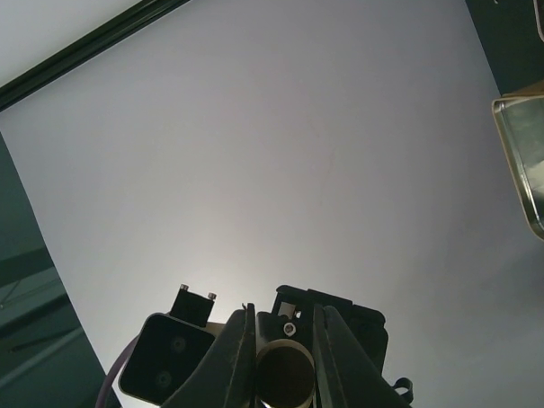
[request] Is the spot at pixel x=432, y=69 less than 18 inches from the camera? Return a boolean.
[reply] false
[request] Estimate the distance that separates the spot at pixel x=432, y=69 and the spot at pixel x=230, y=93. Reply in plain English.
[reply] In the real scene, the spot at pixel x=432, y=69 and the spot at pixel x=230, y=93 are separated by 14.2 inches, point to point.
[request] Estimate the real-world distance between the spot at pixel x=343, y=279 and the spot at pixel x=282, y=321. Reply in plain English.
[reply] The straight-line distance between the spot at pixel x=343, y=279 and the spot at pixel x=282, y=321 is 20.7 inches.
